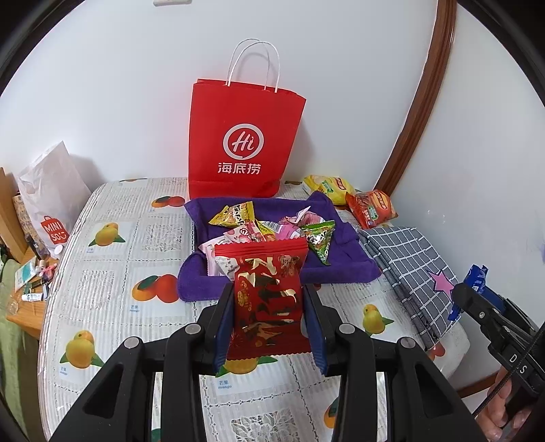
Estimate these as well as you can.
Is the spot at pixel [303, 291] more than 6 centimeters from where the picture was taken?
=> yes
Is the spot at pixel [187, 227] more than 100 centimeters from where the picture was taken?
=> no
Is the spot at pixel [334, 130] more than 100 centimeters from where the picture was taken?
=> no
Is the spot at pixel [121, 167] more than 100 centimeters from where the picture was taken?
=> no
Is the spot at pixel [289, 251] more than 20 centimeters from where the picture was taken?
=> no
